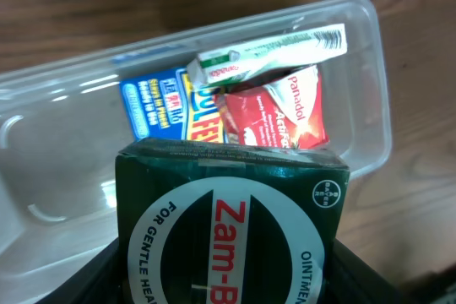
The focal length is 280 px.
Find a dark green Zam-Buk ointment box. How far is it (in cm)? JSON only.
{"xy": [229, 208], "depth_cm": 7.0}
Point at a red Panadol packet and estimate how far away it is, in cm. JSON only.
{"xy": [273, 112], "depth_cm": 22.0}
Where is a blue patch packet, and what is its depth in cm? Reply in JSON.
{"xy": [173, 112], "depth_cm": 23.4}
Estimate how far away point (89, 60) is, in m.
0.239
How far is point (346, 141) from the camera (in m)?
0.250
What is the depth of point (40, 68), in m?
0.230
